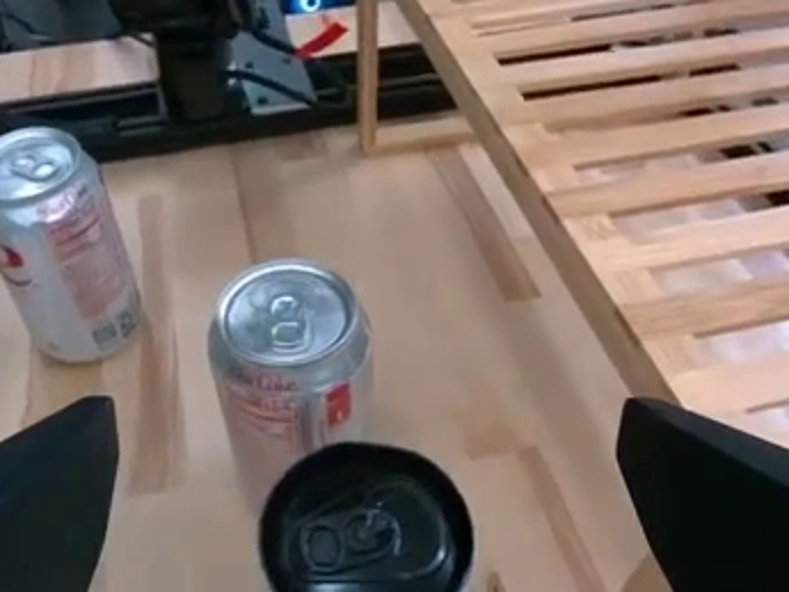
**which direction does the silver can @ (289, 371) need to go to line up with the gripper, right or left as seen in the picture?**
Right.

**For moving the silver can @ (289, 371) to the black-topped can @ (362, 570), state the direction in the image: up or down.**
Down.

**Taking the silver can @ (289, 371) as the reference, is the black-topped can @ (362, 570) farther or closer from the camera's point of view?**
Closer.

